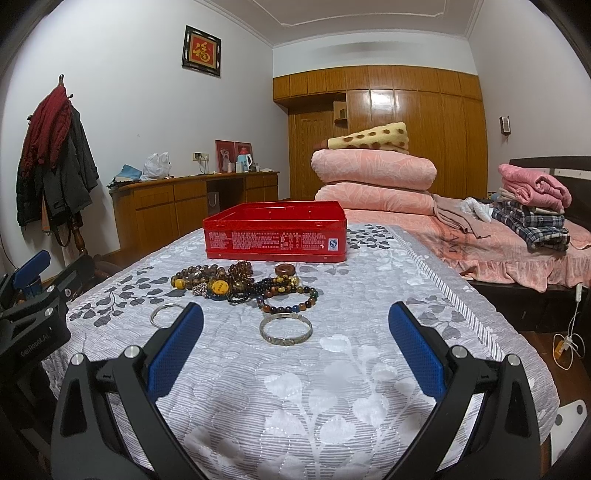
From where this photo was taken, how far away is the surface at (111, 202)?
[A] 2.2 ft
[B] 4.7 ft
[B]
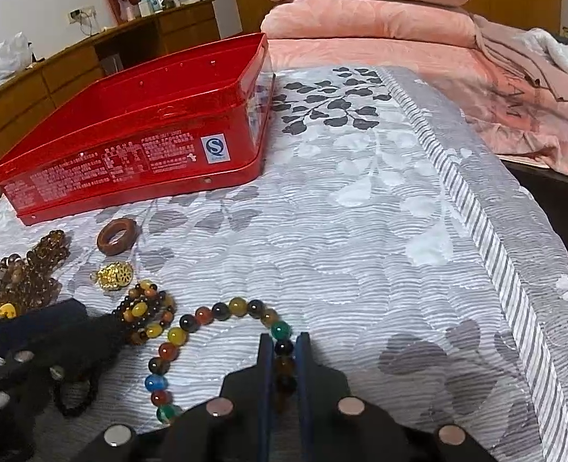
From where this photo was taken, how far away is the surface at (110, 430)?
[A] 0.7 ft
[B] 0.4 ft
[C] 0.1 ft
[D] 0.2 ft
[D]
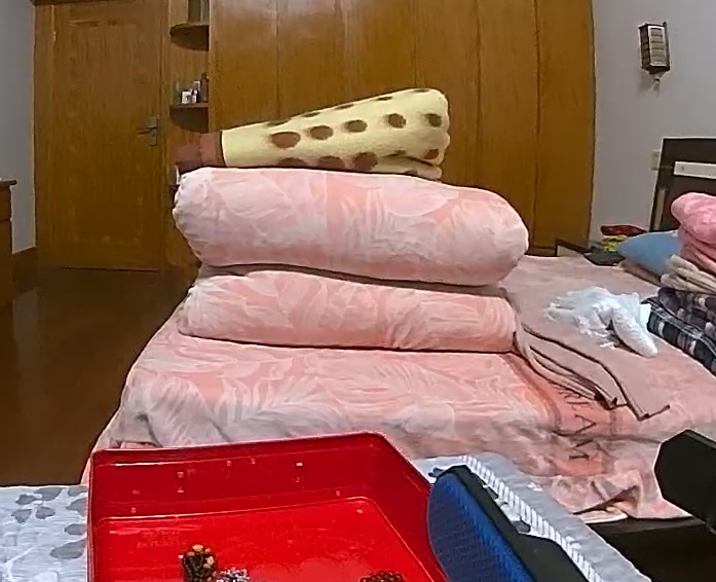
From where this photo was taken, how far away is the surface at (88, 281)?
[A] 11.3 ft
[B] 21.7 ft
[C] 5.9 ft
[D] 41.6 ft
[A]
